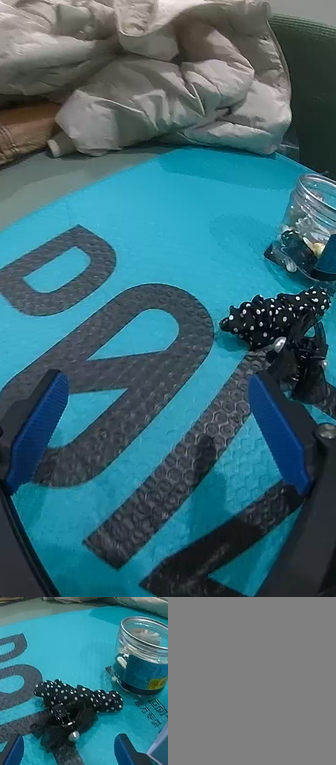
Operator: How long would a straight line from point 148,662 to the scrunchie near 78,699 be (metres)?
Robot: 0.083 m
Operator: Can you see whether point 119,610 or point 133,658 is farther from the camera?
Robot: point 119,610
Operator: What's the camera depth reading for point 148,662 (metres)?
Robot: 0.172 m
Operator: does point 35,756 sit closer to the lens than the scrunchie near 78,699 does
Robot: yep
